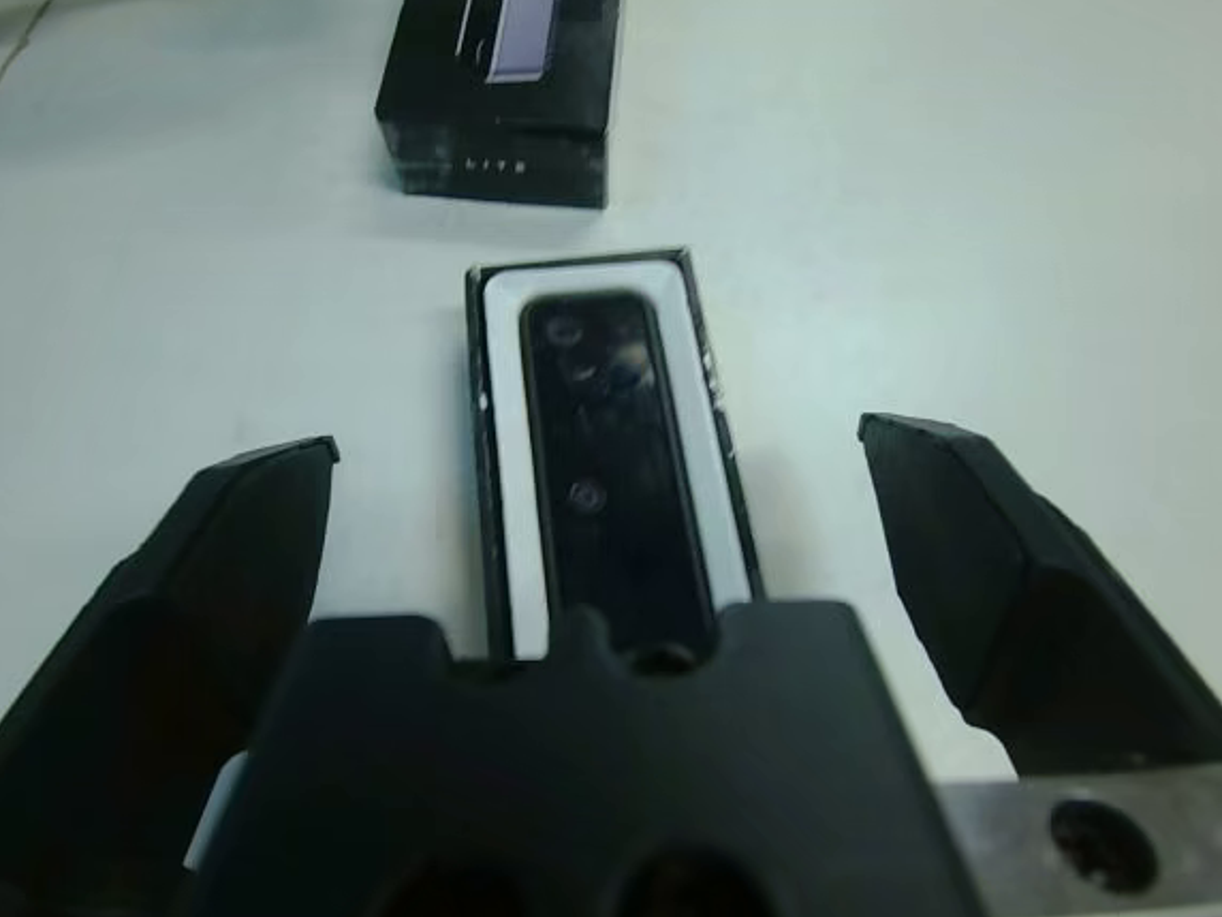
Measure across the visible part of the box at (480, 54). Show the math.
True span ≈ 5.3 cm
Edge pixels: (391, 48), (613, 63)
Span in the image = √((613 − 391)² + (63 − 48)²) = 223 px
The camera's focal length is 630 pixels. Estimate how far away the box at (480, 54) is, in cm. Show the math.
Depth = focal length × true span / span in the image = 630 × 5.3 / 223 = 15.0 cm
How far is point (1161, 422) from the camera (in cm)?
14.8
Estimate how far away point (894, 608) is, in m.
0.133
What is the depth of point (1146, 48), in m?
0.192
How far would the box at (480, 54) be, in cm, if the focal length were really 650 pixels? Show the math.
Depth = focal length × true span / span in the image = 650 × 5.3 / 223 = 15.4 cm
